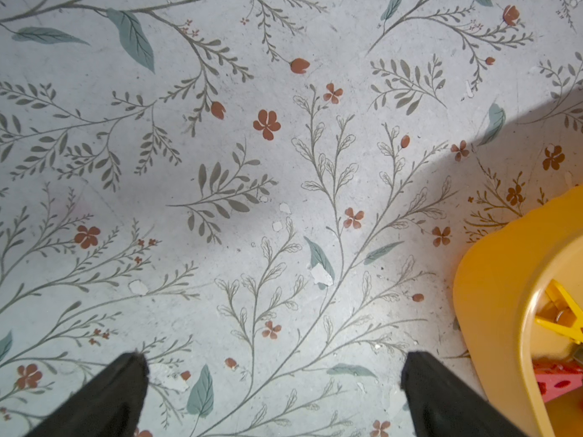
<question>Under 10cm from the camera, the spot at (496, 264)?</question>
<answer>No.</answer>
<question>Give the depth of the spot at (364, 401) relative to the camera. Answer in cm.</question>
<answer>That's 19.7cm.</answer>
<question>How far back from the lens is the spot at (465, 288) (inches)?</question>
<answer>6.8in or so.</answer>
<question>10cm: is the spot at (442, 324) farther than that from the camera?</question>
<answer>Yes.</answer>
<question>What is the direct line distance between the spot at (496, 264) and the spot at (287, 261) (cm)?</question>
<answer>~11.6cm</answer>
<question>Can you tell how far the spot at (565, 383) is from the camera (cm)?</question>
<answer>That's 19.3cm.</answer>
